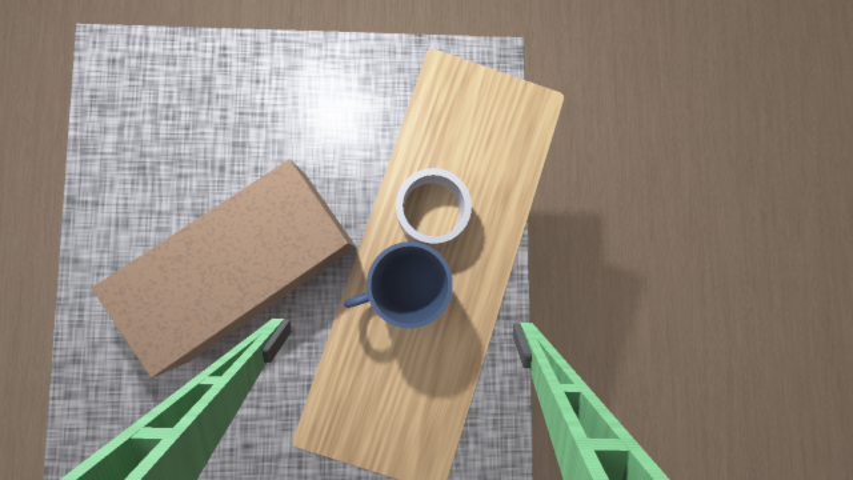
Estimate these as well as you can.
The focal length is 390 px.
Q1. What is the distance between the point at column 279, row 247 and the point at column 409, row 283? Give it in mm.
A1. 168

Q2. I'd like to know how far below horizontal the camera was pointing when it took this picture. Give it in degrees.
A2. 85

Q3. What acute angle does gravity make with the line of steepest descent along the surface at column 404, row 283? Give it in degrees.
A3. 90

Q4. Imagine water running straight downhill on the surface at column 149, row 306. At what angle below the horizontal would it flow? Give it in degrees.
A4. 0

